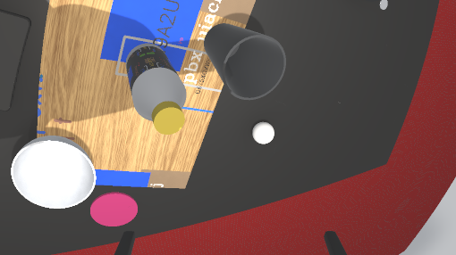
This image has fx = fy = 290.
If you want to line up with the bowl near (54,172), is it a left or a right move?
left
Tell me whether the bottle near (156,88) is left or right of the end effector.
left
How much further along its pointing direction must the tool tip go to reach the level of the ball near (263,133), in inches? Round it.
about 13 in
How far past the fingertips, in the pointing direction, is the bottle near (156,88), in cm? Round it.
about 16 cm
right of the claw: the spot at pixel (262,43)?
yes
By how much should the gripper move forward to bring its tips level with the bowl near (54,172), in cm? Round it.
about 25 cm
